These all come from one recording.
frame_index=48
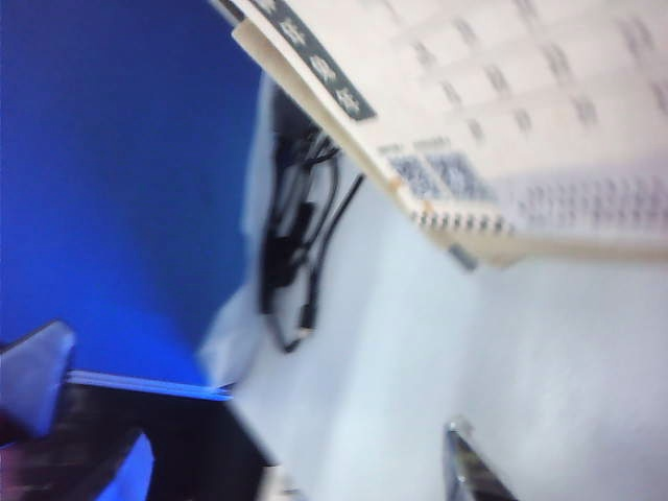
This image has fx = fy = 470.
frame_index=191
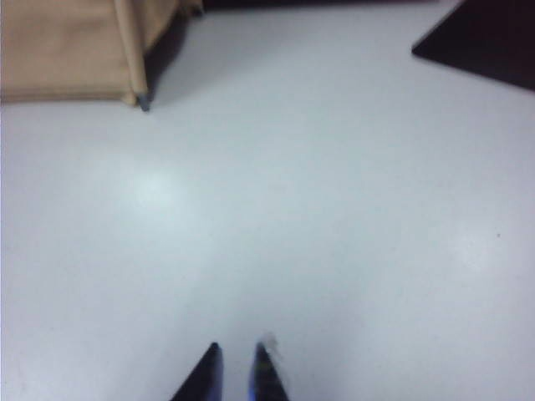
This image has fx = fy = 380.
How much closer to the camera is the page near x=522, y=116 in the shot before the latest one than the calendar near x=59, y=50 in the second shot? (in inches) 6.5 inches
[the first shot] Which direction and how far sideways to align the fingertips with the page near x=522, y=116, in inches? Right: 1.8 inches
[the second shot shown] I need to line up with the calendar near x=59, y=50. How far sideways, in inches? Left: 5.5 inches
